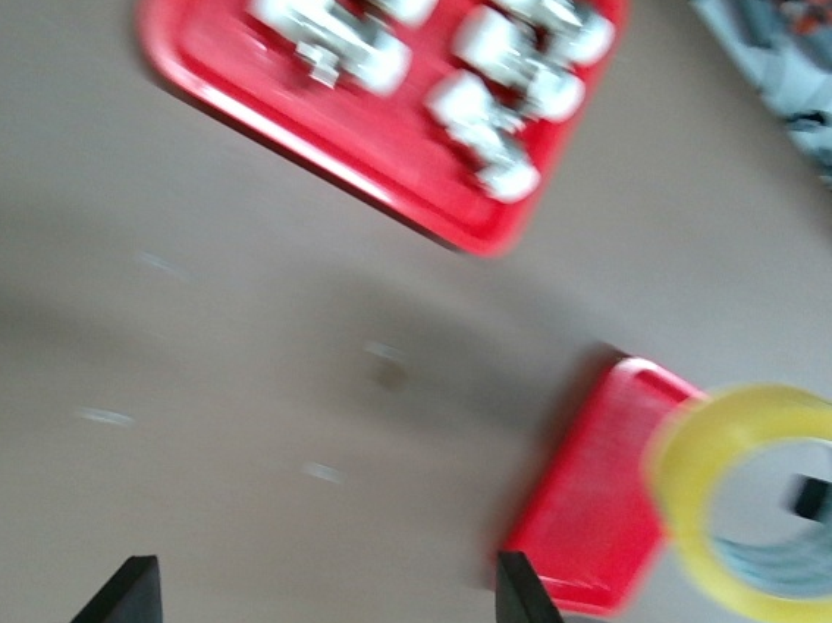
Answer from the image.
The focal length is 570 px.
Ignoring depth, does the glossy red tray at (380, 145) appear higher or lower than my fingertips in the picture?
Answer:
higher
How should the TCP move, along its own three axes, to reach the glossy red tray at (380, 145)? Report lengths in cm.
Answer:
2.1 cm to the right, 20.2 cm up, 32.0 cm forward
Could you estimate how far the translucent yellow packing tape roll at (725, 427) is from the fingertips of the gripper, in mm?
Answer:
299 mm
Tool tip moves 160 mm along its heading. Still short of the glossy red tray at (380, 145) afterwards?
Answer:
yes
